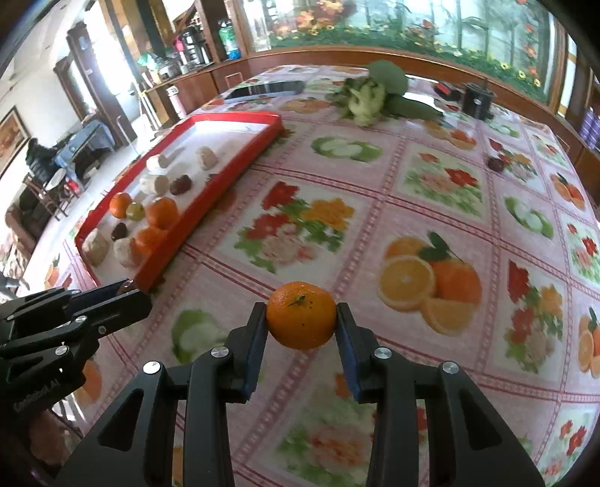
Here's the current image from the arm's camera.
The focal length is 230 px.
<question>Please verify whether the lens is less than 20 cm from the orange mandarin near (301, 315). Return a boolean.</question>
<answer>True</answer>
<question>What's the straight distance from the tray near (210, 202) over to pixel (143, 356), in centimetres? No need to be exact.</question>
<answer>It comes to 16 cm.</answer>
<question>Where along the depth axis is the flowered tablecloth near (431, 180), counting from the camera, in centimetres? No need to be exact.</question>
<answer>I'd estimate 20 cm.</answer>
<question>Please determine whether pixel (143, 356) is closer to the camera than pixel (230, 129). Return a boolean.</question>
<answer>True</answer>
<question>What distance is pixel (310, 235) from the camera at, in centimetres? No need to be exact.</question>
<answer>About 19 cm.</answer>
